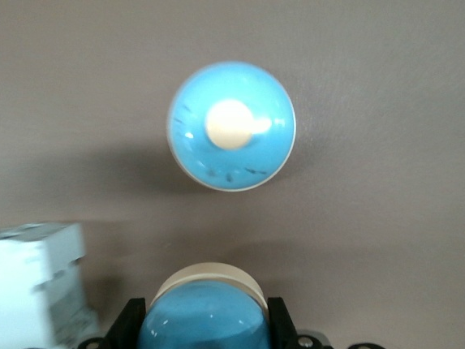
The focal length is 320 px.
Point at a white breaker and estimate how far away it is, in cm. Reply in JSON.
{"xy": [26, 285], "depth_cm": 15.3}
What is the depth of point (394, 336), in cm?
18.4
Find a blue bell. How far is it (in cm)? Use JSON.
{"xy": [205, 340], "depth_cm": 11.9}
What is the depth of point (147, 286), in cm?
18.6
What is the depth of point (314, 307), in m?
0.184
